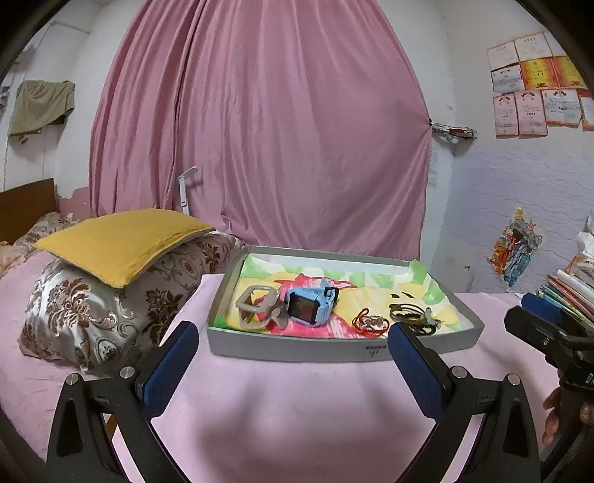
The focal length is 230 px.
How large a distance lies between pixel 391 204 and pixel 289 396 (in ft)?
4.558

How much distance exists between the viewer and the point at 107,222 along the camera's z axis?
48.5cm

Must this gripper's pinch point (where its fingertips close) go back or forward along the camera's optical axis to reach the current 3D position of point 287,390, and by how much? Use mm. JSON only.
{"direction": "forward", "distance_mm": 49}

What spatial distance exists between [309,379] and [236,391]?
0.068 metres

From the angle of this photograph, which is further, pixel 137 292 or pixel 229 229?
pixel 229 229

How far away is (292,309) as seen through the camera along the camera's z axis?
0.268 metres

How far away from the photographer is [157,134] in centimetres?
113.0

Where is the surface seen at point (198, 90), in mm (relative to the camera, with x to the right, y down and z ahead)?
(-604, -1079, 1072)

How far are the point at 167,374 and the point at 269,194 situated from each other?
4.378 ft

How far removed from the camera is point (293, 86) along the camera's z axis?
1047 millimetres

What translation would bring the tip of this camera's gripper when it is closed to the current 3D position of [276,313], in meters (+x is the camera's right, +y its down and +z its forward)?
(-0.019, 0.025, 0.118)

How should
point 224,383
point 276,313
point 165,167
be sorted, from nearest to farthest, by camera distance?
point 224,383
point 276,313
point 165,167

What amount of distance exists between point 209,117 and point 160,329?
1254 millimetres

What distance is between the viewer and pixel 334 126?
44.90 inches

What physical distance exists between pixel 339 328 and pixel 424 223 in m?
1.452

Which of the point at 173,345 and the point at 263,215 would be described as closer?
the point at 173,345

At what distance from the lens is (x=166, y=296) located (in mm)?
520

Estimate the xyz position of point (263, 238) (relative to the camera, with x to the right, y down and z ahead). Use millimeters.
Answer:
(-191, -128, 1436)

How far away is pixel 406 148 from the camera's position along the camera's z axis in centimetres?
118.5

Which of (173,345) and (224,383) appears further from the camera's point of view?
(224,383)

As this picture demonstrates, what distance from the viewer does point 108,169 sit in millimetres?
1203

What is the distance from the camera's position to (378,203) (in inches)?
52.47

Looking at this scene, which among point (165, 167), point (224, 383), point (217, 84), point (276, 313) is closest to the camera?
point (224, 383)

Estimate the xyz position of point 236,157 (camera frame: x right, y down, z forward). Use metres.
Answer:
(-0.336, -0.603, 1.235)

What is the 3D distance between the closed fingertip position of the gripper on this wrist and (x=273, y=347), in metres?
0.085

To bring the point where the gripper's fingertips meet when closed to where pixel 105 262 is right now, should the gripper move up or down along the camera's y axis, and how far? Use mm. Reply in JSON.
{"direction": "up", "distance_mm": 28}

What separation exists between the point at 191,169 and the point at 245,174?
0.348m
